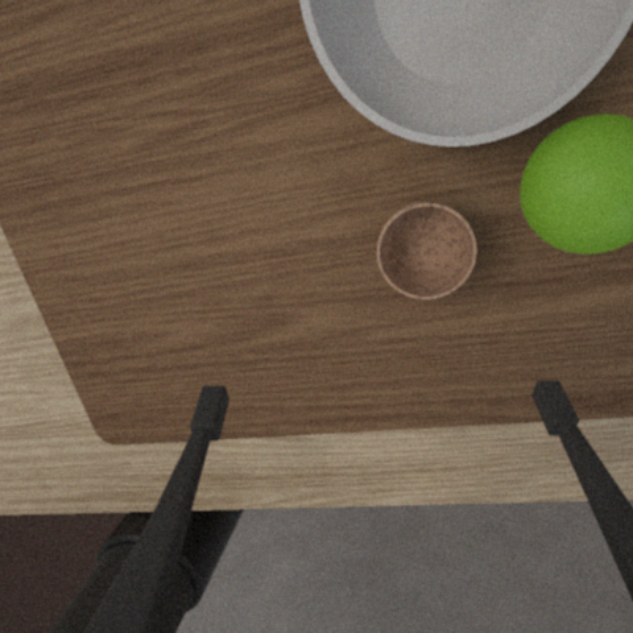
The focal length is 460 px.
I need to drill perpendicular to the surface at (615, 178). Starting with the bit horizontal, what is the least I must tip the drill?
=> 78 degrees.
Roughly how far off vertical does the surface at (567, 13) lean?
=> 44 degrees.
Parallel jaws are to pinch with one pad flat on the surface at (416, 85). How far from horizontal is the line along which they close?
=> 47 degrees.
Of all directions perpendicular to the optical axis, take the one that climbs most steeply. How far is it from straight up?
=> 63 degrees.
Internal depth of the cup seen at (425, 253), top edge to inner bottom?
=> 2.5 cm.
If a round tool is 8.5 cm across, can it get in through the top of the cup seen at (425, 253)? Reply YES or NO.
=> NO.
